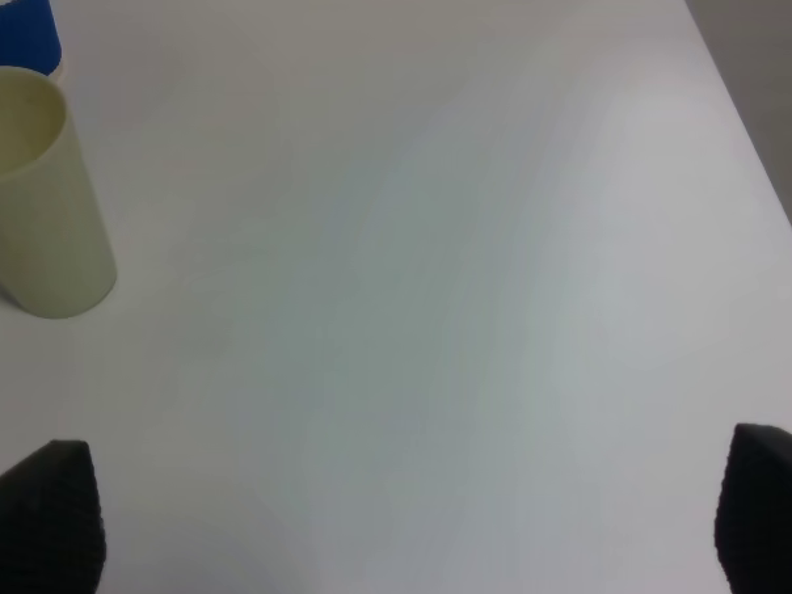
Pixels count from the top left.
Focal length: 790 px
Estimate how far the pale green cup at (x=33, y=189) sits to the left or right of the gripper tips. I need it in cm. Left: 14.7 centimetres.
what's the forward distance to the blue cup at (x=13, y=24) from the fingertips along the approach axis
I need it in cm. 36.1 centimetres.
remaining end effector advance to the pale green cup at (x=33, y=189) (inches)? 8.5 inches.
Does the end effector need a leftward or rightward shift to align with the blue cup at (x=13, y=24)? Left.
